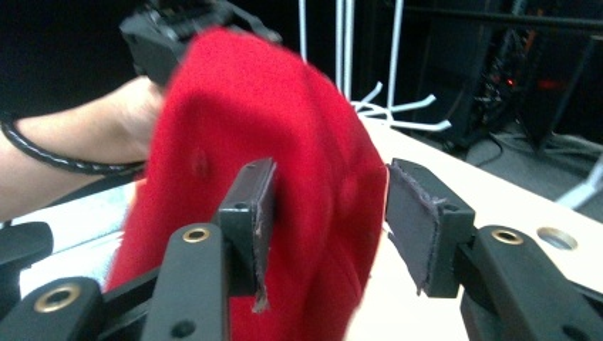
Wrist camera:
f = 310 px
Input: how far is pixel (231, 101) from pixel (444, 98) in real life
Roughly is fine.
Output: 177 cm
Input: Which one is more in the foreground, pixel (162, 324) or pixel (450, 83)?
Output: pixel (162, 324)
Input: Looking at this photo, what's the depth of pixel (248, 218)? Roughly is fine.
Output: 7 cm
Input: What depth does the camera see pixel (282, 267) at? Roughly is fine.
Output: 11 cm
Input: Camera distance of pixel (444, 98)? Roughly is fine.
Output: 165 cm
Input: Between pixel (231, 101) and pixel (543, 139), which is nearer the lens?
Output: pixel (231, 101)
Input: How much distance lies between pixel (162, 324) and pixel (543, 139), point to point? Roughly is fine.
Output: 188 cm
